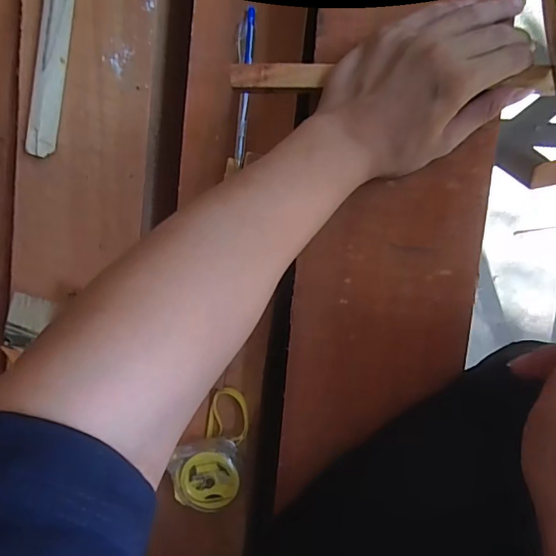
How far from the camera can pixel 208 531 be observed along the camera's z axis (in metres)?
0.477

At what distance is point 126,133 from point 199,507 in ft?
1.244

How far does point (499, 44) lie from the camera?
0.313 meters

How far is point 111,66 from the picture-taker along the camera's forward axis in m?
0.481

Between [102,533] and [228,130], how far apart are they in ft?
1.211

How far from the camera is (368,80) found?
314 mm

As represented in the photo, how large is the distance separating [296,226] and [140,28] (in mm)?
348

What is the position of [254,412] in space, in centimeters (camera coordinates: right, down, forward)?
(-2.3, 13.2, 46.2)

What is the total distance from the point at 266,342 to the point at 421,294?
0.519 feet

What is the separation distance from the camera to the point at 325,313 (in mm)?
371

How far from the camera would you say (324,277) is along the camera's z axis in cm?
36.9

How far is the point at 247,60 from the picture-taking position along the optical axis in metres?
0.423

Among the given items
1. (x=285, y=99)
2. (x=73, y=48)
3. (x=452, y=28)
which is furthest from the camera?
(x=73, y=48)

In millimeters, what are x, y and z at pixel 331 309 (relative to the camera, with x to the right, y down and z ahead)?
(42, 25, 370)

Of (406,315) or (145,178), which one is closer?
(406,315)

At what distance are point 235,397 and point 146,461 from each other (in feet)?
0.973

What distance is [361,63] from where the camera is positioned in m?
0.318

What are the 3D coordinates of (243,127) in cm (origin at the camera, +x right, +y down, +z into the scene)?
(-3.1, -13.5, 42.2)

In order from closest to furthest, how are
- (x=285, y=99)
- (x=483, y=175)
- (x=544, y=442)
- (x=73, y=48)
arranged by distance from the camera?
(x=544, y=442) < (x=483, y=175) < (x=285, y=99) < (x=73, y=48)

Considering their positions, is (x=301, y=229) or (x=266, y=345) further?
(x=266, y=345)

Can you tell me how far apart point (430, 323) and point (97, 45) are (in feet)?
1.391

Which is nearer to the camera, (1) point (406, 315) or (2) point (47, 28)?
(1) point (406, 315)

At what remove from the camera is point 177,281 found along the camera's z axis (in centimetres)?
17.8
